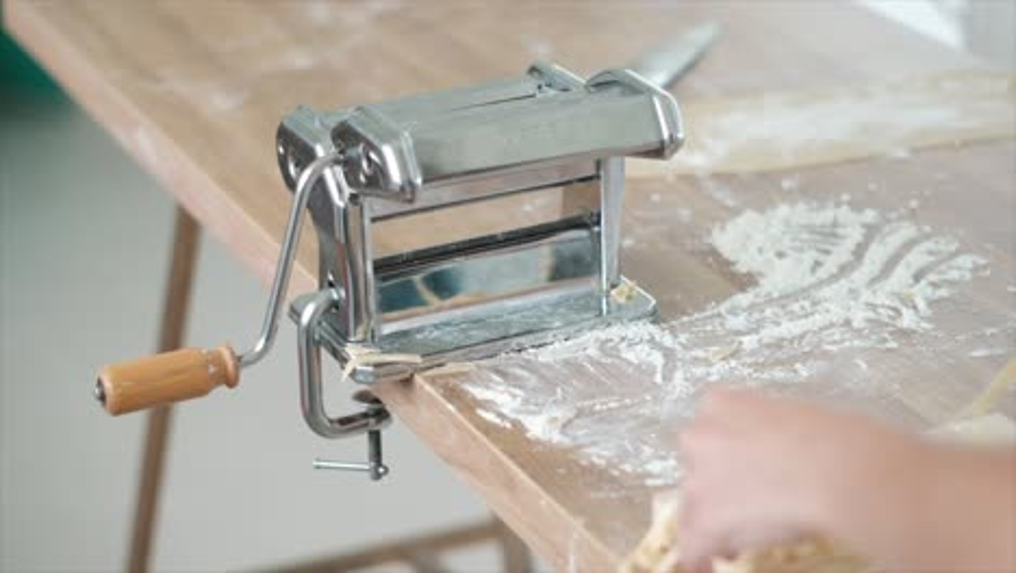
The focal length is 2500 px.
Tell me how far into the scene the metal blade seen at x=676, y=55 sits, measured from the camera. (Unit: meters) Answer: 1.712 m
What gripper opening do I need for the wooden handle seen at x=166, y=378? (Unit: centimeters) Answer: 2.5 cm
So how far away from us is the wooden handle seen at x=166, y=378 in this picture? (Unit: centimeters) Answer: 128.0 cm
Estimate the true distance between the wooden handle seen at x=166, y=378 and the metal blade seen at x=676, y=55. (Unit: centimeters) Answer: 55.9 cm
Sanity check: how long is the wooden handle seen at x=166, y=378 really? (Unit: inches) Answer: 2.9 in
